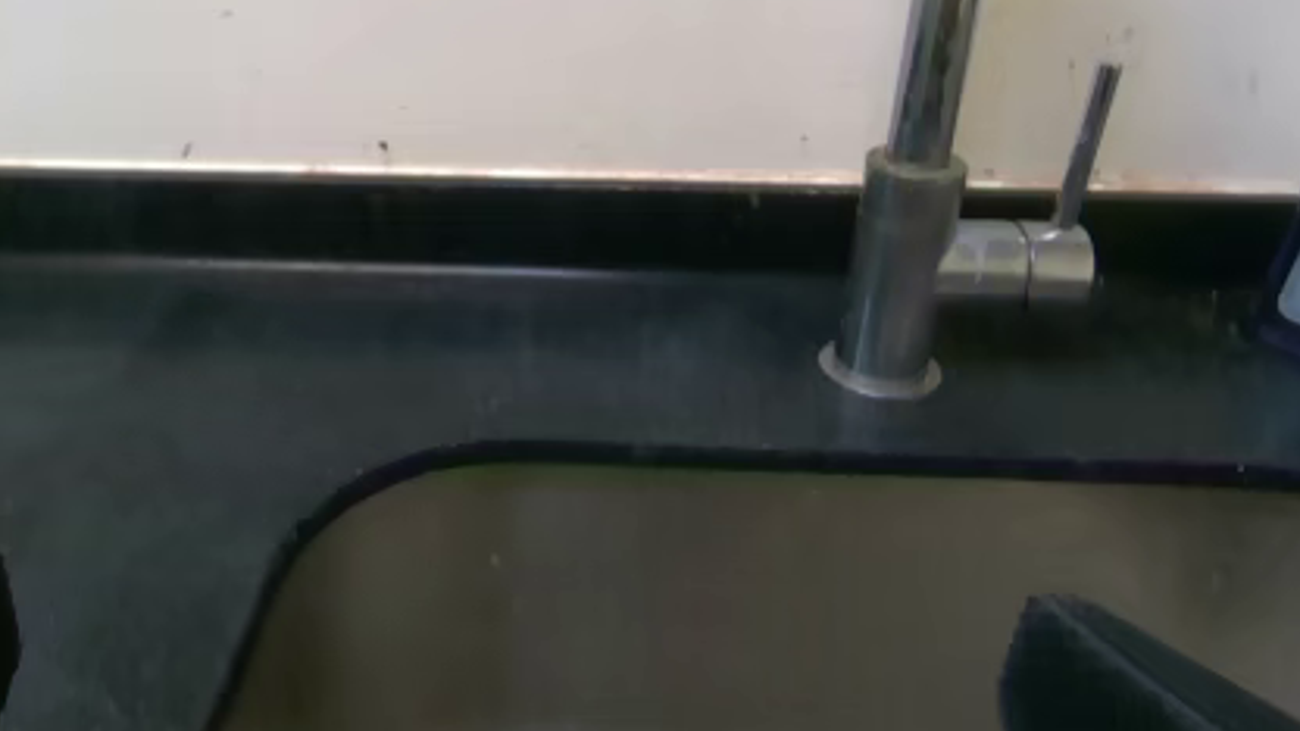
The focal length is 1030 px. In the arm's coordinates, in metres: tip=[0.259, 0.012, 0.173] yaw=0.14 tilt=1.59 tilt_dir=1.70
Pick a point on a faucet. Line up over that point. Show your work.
Faucet: pixel (935, 39)
Going straight down, the gripper lands: below the image
Error right in the image ≈ 0.160 m
Error up in the image ≈ 0.324 m
Image right, in the arm's axes = (cos(yaw), sin(yaw)) = (cos(0.14), sin(0.14)) = (0.990, 0.140)
Image up, in the arm's axes = (-sin(yaw), cos(yaw)) = (-0.140, 0.990)
Move = error right × image right + error up × image up = 0.160 × (0.990, 0.140) + 0.324 × (-0.140, 0.990) = (0.113, 0.343) m
New position = tip + move = (0.259, 0.012) + (0.113, 0.343) = (0.372, 0.355) m
Length of the move = √(0.113² + 0.343²) = 0.361 m
Lined up before the move (within 0.02 m)? 0.361 ≥ 0.02, so no
